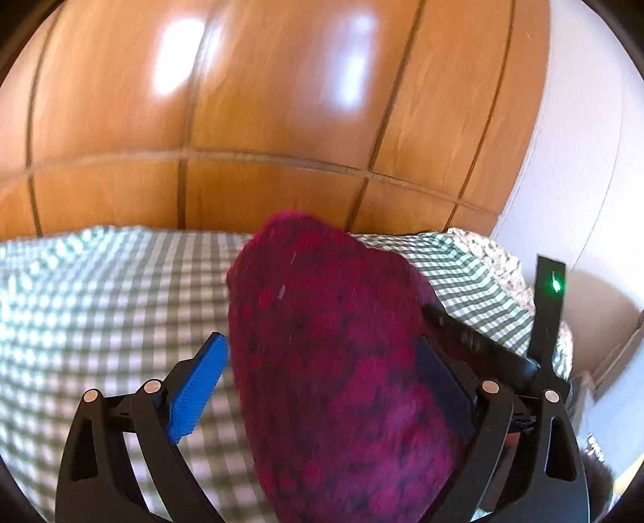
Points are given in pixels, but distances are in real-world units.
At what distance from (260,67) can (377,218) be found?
1.541ft

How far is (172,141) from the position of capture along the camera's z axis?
334 mm

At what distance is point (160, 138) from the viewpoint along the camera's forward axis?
320 mm

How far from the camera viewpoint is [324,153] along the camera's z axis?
47.7cm

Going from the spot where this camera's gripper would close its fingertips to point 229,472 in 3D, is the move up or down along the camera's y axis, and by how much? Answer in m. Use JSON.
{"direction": "down", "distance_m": 0.124}

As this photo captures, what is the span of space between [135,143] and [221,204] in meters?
0.216

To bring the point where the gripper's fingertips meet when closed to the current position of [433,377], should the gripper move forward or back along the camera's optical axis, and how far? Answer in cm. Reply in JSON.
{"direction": "back", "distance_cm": 4.0}

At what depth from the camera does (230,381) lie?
0.207m

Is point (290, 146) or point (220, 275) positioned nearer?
point (220, 275)

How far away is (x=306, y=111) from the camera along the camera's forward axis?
0.404 metres

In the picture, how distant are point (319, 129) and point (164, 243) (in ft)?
1.166

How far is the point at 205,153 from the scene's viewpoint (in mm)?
377

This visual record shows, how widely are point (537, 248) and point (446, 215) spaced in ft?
1.692

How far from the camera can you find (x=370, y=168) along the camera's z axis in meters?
0.544

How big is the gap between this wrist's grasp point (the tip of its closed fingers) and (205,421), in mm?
142

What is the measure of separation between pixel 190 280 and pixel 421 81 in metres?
0.619

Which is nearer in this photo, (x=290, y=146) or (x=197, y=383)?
(x=197, y=383)

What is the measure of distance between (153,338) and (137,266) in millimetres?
138

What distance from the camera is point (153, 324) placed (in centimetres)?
22.4

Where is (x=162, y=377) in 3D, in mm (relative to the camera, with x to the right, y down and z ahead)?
(-151, 102, 183)

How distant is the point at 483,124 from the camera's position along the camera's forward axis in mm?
565

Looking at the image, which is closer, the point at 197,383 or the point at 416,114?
the point at 197,383

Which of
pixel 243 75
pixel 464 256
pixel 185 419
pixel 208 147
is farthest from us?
pixel 464 256

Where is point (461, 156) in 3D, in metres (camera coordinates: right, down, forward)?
(0.425, -0.343, 0.622)

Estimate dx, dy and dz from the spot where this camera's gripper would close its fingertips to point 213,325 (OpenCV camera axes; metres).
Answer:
(-0.120, 0.028, 0.123)

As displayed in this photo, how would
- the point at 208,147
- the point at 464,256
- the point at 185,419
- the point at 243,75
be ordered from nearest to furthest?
the point at 185,419, the point at 243,75, the point at 208,147, the point at 464,256

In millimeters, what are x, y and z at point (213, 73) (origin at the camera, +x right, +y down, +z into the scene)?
(-182, -325, 289)
